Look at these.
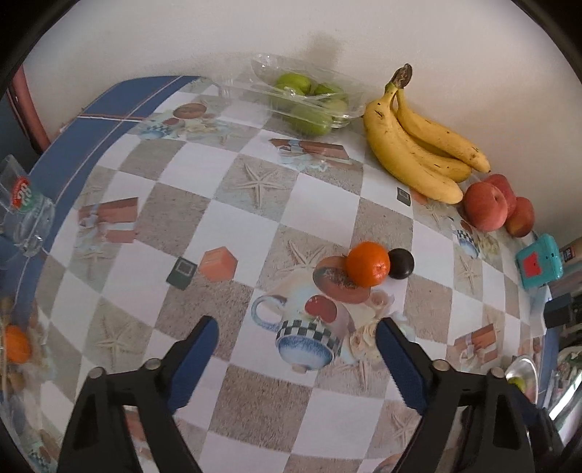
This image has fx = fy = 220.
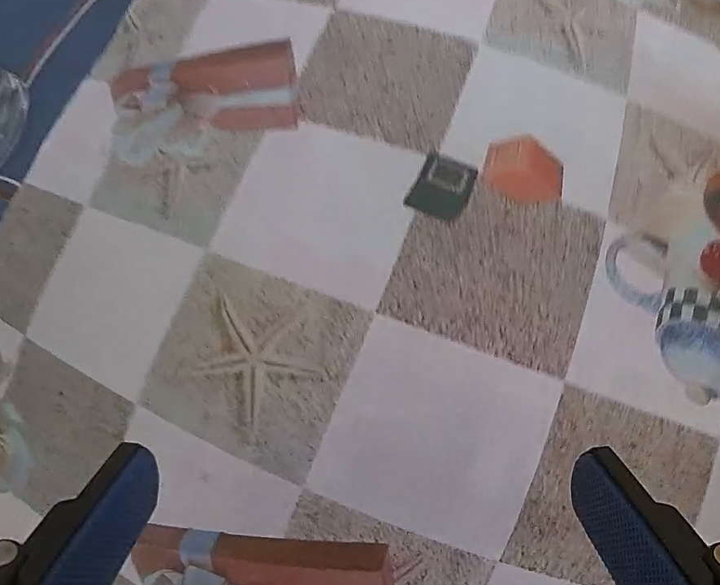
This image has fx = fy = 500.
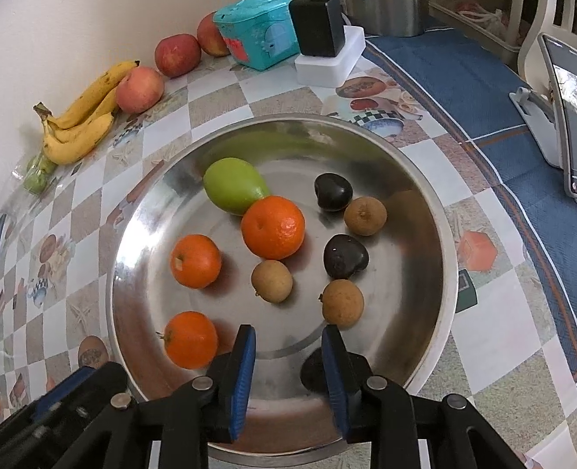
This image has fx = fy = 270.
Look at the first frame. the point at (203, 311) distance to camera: 0.158m
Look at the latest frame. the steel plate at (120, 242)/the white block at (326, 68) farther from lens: The white block
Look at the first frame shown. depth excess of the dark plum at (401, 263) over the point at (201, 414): 0.051m
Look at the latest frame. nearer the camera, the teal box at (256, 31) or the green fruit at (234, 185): The green fruit
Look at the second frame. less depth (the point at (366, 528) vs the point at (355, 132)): The point at (366, 528)
